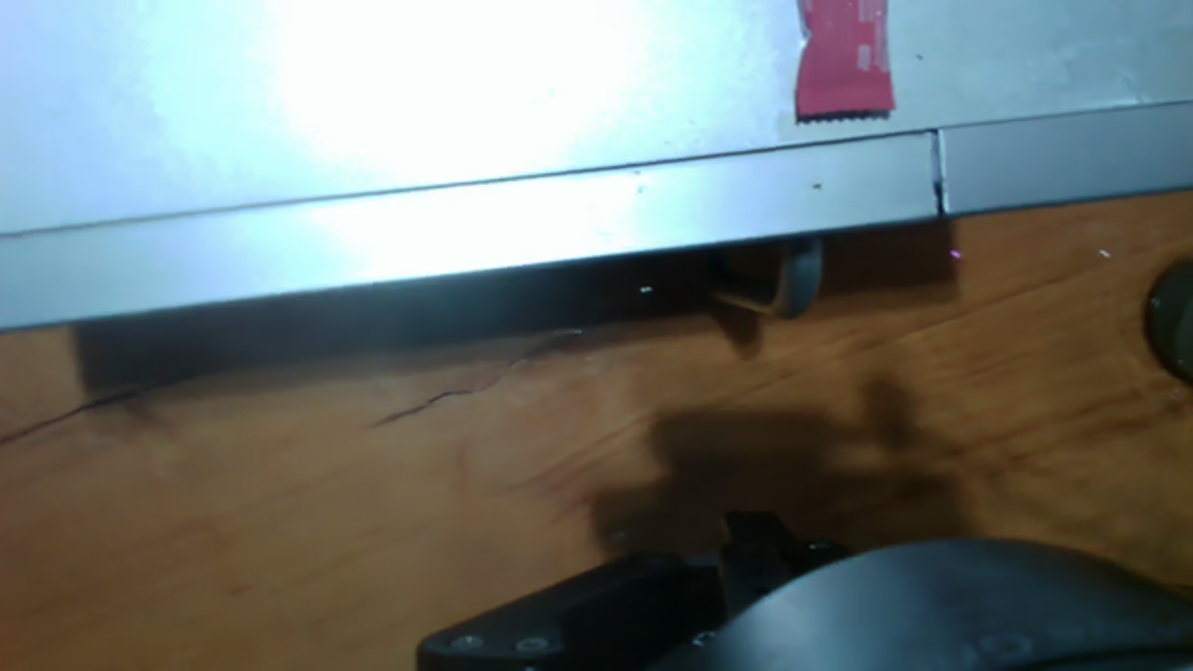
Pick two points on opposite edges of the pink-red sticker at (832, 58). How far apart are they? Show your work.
Actual size ≈ 2.2 cm
Opposite edges: (802, 58), (888, 58)
Apparent size = 888 − 802 = 86 px
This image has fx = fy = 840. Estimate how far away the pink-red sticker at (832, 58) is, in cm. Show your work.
Distance from the camera = focal length × actual size ÷ apparent size = 840 × 2.2 ÷ 86 = 21.5 cm
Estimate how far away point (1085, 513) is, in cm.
52.1
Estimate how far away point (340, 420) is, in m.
0.491
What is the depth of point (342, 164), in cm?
22.1
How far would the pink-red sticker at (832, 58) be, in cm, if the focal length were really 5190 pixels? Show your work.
Distance from the camera = focal length × actual size ÷ apparent size = 5190 × 2.2 ÷ 86 = 132.8 cm
